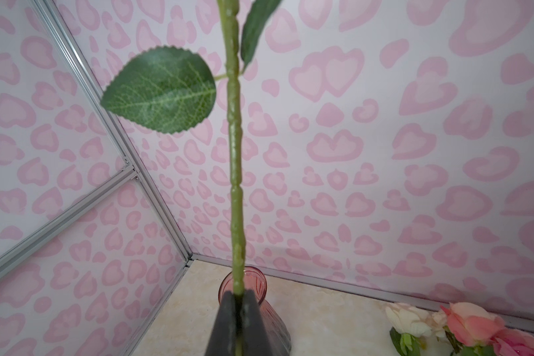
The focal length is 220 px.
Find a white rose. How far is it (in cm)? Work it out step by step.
Location: (409, 318)
Opposite edges: (405, 332), (411, 306)
Size in pixels = √((411 - 405)² + (332 - 306)²) = 27 px
Real size ≈ 5.0 cm
Depth = focal length · real size / size in pixels = 220 · 5.0 / 27 = 40.7 cm
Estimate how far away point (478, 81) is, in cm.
30.5
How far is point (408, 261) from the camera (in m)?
0.490
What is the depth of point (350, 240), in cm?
53.2
